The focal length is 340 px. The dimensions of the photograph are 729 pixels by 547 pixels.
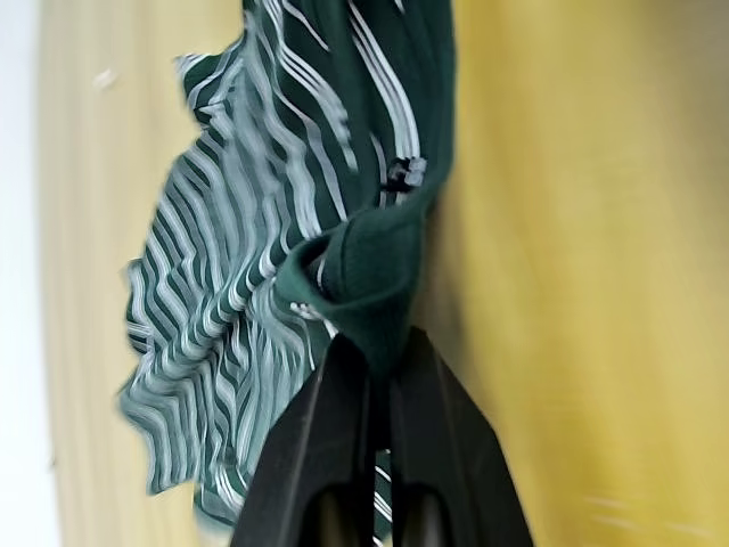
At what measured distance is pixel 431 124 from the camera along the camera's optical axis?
129 millimetres

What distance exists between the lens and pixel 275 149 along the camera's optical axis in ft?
0.605

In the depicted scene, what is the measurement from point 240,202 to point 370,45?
0.379 feet

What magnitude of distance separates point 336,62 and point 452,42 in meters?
0.046

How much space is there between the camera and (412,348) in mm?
73

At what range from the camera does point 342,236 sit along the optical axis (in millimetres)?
73

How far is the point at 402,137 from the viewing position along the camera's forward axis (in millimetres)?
131

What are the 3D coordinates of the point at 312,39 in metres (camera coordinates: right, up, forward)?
(-0.024, 0.106, 0.142)

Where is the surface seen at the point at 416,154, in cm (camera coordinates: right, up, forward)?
(1.8, 5.4, 13.1)

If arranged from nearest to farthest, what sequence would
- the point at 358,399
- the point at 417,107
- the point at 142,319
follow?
the point at 358,399 < the point at 417,107 < the point at 142,319

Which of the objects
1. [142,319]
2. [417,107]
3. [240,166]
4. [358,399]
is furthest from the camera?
[142,319]

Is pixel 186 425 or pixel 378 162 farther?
pixel 186 425

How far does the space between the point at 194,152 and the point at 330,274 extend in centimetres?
21.7

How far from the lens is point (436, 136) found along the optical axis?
12.9 centimetres

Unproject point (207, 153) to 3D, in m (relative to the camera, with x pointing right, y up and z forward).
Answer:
(-0.106, 0.094, 0.226)

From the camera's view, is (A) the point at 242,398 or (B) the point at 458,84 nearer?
(B) the point at 458,84

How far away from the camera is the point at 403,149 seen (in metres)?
0.131

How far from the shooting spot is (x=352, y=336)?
7.2 cm

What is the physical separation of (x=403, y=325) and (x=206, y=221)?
0.687 feet

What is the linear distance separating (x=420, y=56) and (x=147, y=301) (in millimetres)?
270

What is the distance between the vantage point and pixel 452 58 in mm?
134

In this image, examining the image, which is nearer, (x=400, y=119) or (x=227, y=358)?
(x=400, y=119)

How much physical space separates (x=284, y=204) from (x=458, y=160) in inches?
3.45
